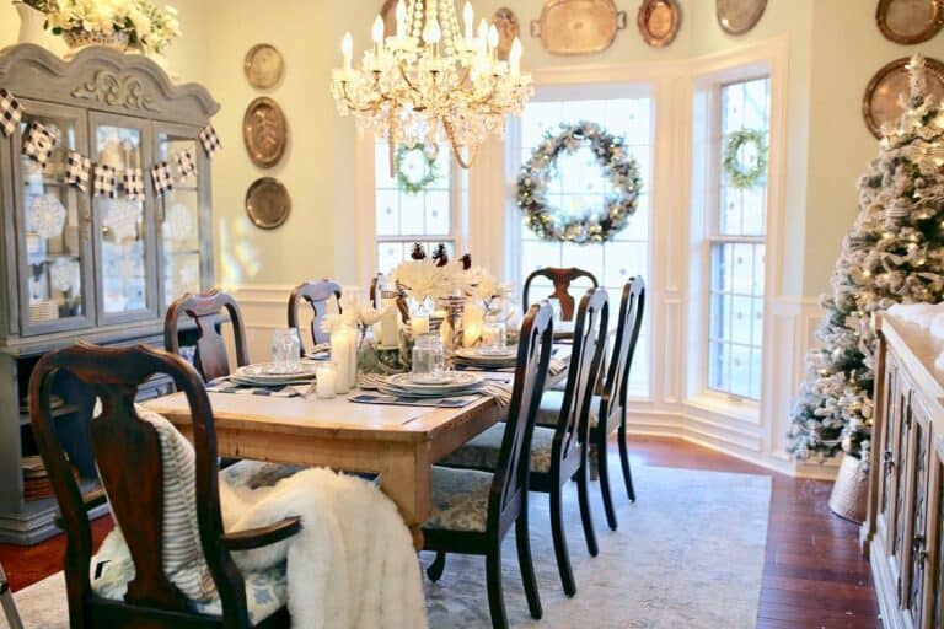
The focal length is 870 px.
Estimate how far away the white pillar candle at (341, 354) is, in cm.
285.5
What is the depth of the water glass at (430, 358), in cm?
291.0
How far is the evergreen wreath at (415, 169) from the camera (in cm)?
580.9
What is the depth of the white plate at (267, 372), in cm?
304.1
